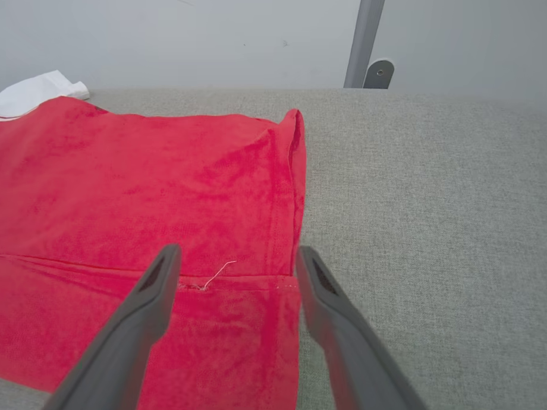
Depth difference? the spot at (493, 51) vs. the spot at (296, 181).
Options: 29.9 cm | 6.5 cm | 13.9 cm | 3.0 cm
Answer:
29.9 cm
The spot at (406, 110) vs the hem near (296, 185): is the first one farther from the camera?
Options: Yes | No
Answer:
Yes
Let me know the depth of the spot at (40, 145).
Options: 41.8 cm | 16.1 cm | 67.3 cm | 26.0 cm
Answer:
26.0 cm
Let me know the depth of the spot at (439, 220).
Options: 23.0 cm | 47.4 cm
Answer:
23.0 cm
